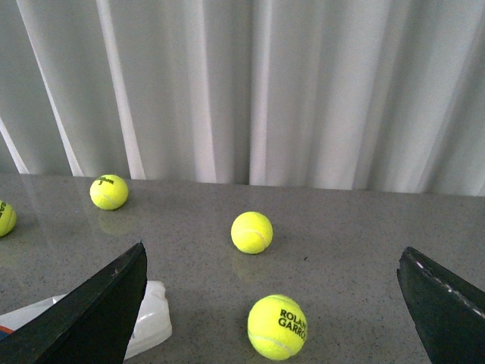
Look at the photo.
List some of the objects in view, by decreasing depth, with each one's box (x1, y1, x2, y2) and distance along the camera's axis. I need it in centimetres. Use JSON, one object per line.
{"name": "gray curtain", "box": [0, 0, 485, 196], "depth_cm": 58.9}
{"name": "yellow tennis ball", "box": [90, 174, 129, 210], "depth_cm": 57.6}
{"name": "yellow tennis ball", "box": [0, 200, 17, 237], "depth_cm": 51.7}
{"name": "yellow tennis ball", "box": [231, 212, 273, 254], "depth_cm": 46.6}
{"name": "white plastic bottle", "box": [0, 281, 172, 359], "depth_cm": 33.7}
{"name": "yellow tennis ball", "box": [248, 294, 308, 360], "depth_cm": 31.7}

